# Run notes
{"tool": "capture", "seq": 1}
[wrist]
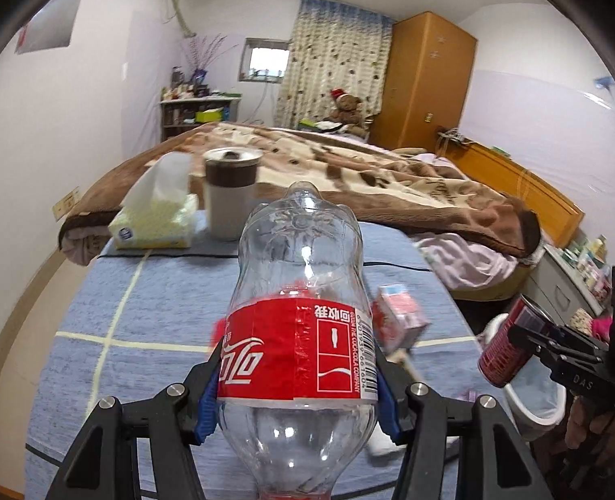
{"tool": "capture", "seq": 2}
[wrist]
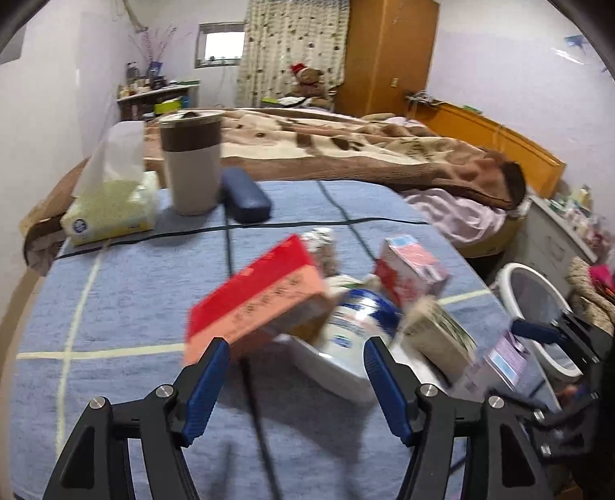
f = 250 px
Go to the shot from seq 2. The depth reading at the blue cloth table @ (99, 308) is 6.8 inches.
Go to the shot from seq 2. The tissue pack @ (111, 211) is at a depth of 9.2 inches.
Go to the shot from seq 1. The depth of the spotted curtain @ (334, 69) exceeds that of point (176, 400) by 80.4 inches.
